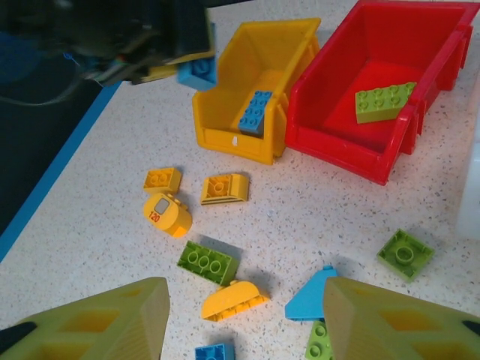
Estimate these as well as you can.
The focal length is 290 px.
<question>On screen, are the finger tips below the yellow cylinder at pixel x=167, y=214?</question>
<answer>yes</answer>
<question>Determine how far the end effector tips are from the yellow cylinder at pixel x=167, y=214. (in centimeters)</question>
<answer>around 28.4 cm</answer>
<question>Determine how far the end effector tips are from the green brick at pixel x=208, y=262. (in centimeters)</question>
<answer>around 23.4 cm</answer>
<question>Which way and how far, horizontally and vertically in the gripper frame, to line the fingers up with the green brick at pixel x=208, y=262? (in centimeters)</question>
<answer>3.8 cm left, then 14.5 cm down</answer>
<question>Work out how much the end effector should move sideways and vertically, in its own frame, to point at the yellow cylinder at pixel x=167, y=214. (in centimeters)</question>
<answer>9.3 cm left, then 12.3 cm down</answer>
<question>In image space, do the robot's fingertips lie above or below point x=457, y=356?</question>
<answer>above</answer>
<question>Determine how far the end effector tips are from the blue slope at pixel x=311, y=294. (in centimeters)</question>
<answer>around 17.9 cm</answer>
